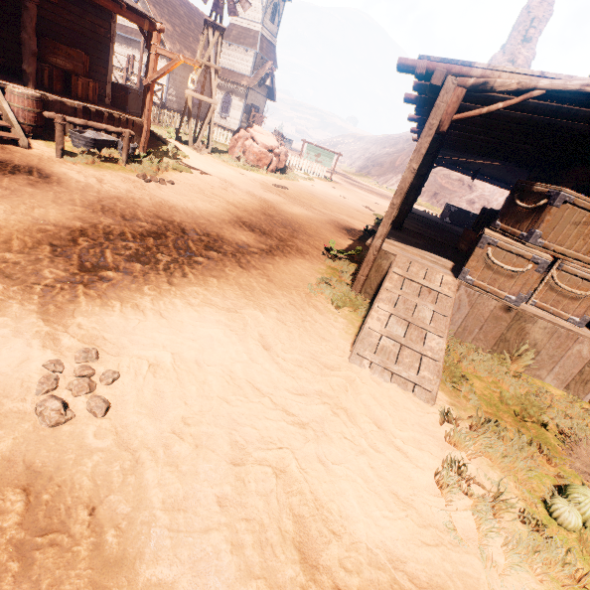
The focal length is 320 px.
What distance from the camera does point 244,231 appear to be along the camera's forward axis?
22.9ft

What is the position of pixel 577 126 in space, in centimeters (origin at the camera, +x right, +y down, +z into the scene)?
(500, -298, 545)

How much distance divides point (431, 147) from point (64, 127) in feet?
26.8

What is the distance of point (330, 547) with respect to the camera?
199cm

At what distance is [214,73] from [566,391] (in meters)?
17.0

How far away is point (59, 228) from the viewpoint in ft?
14.5

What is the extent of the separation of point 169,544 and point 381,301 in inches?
145

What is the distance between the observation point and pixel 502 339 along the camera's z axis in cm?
516

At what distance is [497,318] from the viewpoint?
5091 mm

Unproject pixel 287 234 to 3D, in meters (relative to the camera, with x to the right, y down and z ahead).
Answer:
(-0.18, -1.51, 7.90)

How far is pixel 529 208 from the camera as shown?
482cm

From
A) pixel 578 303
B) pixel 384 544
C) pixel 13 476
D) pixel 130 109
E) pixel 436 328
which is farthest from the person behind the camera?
pixel 130 109

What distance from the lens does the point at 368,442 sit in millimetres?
2853

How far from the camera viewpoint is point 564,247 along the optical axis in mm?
4814

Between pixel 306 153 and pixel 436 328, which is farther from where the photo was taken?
pixel 306 153

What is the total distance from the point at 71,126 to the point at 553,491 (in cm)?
1251

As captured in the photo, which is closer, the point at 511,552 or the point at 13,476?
the point at 13,476

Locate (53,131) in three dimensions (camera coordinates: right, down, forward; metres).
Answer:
(-6.62, -4.49, 8.74)

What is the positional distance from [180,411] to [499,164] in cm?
1580

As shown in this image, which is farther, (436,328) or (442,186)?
(442,186)

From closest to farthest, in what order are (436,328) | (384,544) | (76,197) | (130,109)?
(384,544), (436,328), (76,197), (130,109)

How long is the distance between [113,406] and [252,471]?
3.67 ft

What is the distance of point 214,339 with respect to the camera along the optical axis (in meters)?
3.41
